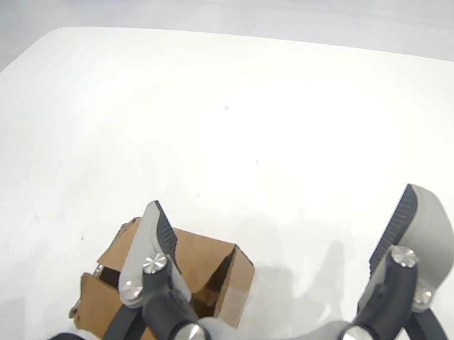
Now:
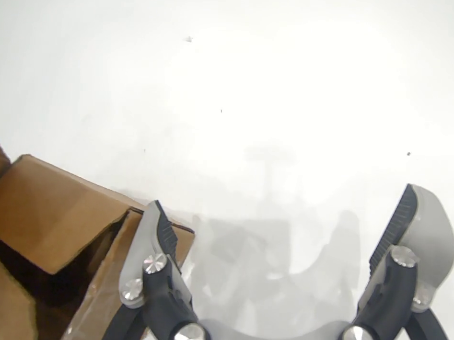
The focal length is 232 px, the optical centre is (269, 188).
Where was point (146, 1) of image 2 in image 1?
[188, 78]
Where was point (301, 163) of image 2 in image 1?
[326, 201]
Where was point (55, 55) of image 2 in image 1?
[116, 120]
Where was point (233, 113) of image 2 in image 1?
[267, 164]
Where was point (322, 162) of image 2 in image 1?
[343, 200]
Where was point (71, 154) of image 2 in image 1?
[137, 200]
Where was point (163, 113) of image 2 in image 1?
[210, 166]
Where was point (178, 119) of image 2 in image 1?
[223, 170]
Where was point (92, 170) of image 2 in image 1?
hidden
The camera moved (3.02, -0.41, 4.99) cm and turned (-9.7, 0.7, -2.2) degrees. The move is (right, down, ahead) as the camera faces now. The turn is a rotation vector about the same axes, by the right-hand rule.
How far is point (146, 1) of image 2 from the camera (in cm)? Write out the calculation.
Same point in image 1: (188, 78)
Lens distortion: too large to triangulate
Depth by eye ~ 27.2 cm
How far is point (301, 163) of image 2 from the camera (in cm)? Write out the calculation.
Same point in image 1: (326, 201)
Lens distortion: small
Corrected for the turn = (326, 201) rotated by (9.7, -0.7, 2.2) degrees = (323, 164)
Parallax in x = 323 - 301 = 22 px
Pixels from centre = 323 - 269 = 54 px
Depth = (focal length * move right - pixels from centre * move ahead) / parallax = (232 * 3.02 - 54 * 4.99) / 22 = (700.64 - 269.46) / 22 = 431.18 / 22 = 19.6 cm
